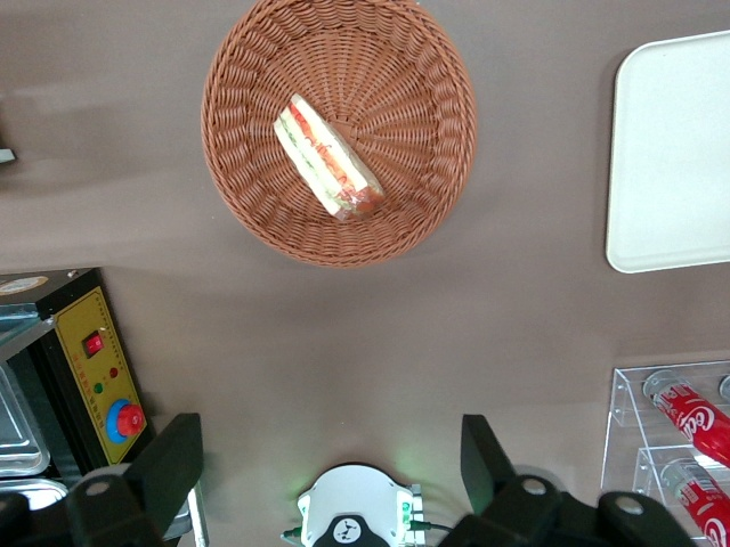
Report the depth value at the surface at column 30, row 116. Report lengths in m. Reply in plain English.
The surface at column 30, row 116 appears at a camera distance of 0.521 m.
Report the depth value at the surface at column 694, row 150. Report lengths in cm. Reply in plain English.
Measured from the camera, the surface at column 694, row 150 is 51.5 cm away.
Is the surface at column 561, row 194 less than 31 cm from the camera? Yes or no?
no
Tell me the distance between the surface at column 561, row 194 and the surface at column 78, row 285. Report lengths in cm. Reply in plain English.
Going straight from the surface at column 561, row 194 to the surface at column 78, row 285 covers 60.7 cm.
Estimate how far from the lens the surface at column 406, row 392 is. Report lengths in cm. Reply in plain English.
The depth of the surface at column 406, row 392 is 65.2 cm.
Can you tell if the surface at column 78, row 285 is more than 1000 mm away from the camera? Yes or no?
no
